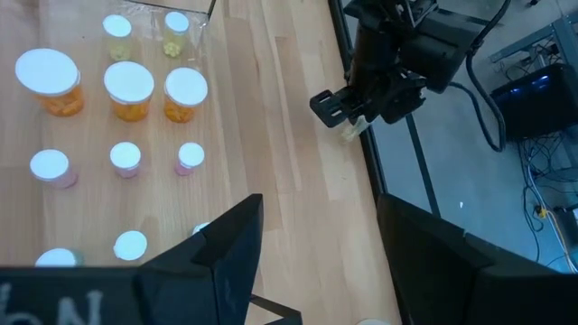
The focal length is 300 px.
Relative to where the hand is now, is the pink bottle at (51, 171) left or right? left
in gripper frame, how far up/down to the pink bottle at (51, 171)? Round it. 0.04 meters down
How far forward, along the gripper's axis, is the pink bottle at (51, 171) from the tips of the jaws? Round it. around 0.14 meters
